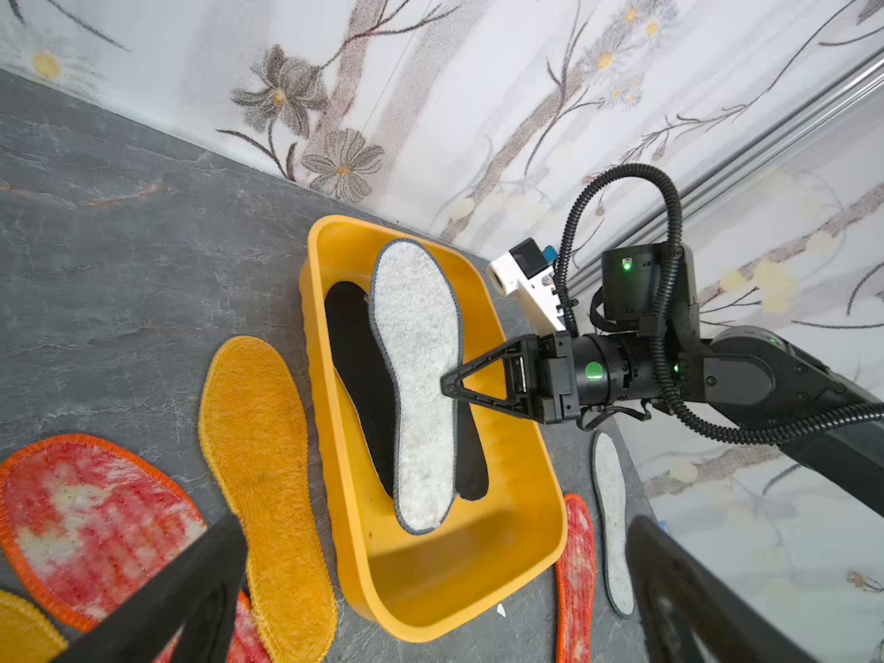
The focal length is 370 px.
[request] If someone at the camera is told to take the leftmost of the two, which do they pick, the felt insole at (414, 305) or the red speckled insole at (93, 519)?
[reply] the red speckled insole
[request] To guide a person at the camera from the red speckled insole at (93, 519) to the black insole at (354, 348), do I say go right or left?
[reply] right
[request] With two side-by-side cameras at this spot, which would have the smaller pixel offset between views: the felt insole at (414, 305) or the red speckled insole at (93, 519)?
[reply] the felt insole
